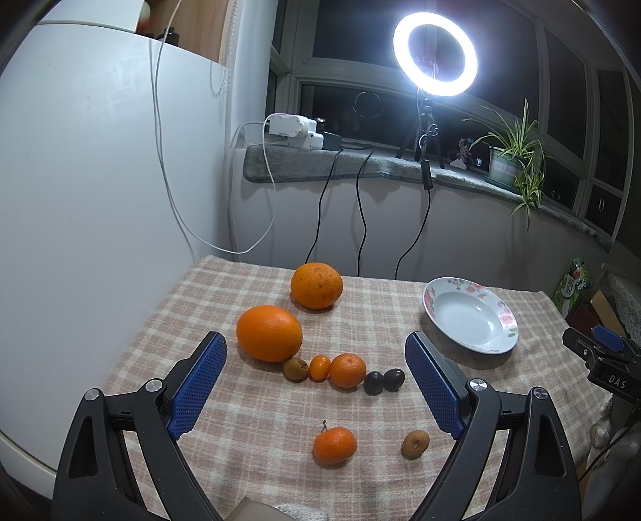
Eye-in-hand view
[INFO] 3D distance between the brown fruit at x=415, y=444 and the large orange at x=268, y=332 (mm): 183
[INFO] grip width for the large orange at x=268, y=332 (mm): 71
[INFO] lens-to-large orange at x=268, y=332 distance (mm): 241
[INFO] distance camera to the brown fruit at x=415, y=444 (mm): 165
